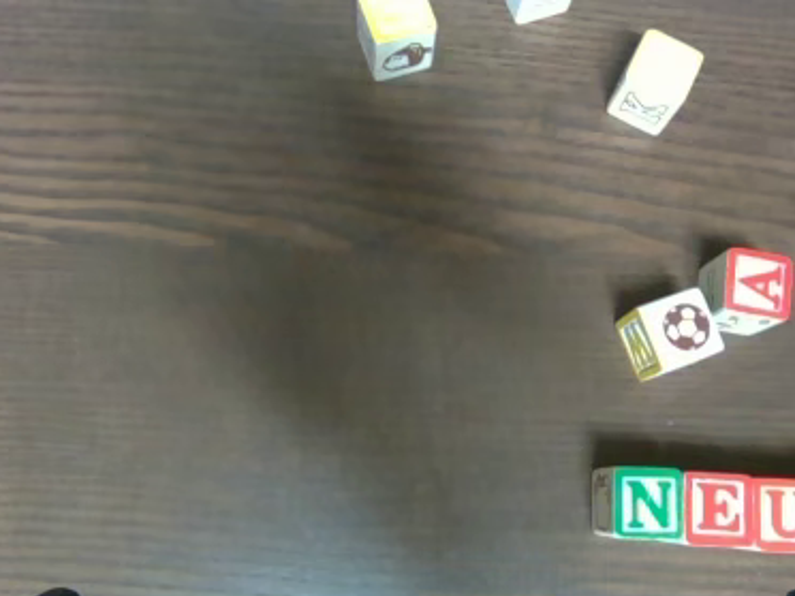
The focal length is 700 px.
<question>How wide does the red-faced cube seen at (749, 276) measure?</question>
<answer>Probably around 36 mm.</answer>
